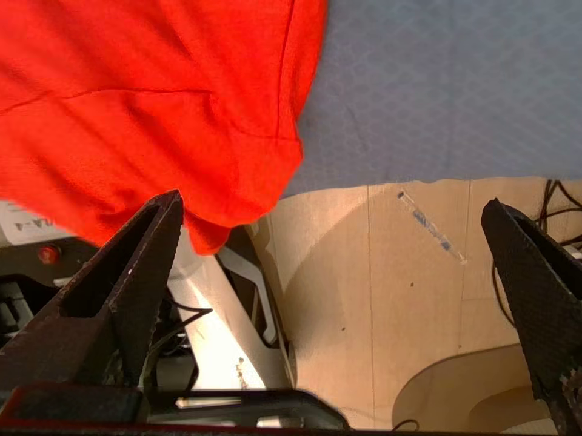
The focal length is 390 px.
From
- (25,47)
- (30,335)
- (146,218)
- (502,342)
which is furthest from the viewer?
(502,342)

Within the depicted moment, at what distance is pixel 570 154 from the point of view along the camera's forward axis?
0.591ft

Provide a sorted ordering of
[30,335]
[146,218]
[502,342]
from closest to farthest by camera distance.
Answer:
1. [30,335]
2. [146,218]
3. [502,342]

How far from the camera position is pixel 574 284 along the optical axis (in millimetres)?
83

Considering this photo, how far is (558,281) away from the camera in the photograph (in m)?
0.082

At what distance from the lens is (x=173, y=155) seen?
193mm

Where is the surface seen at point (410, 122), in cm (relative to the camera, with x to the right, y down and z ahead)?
(5.2, -4.2, 17.1)

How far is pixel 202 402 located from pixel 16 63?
0.259 m

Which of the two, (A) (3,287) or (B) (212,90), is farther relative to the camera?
(A) (3,287)

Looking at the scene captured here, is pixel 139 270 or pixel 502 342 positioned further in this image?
pixel 502 342

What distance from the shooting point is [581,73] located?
0.507 ft

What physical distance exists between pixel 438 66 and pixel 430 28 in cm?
1.5

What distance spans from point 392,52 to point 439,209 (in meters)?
0.674

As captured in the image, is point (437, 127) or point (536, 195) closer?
point (437, 127)

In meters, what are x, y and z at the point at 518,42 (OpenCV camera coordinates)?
(0.089, -0.069, 0.151)

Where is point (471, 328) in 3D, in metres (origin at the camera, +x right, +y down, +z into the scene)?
(0.431, 0.265, 0.921)

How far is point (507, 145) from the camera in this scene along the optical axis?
176 mm

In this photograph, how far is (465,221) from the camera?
78.4cm

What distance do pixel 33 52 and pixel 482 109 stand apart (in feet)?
0.611

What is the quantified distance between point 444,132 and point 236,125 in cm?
9.3

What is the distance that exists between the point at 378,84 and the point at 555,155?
9.4 cm

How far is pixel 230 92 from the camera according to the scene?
6.44 inches

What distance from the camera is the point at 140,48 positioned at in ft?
0.531
